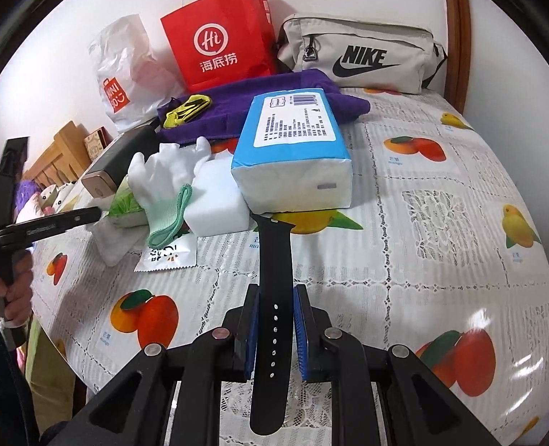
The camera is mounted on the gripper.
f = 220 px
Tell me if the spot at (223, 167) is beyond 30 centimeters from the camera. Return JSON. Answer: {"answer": false}
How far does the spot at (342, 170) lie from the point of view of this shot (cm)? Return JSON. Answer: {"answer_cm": 15.3}
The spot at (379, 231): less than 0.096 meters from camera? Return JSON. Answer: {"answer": false}
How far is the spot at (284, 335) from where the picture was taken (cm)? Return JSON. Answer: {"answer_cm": 9.9}
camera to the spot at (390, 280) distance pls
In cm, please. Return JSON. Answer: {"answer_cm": 13.6}
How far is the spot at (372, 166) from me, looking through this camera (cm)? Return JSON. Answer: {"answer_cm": 21.3}
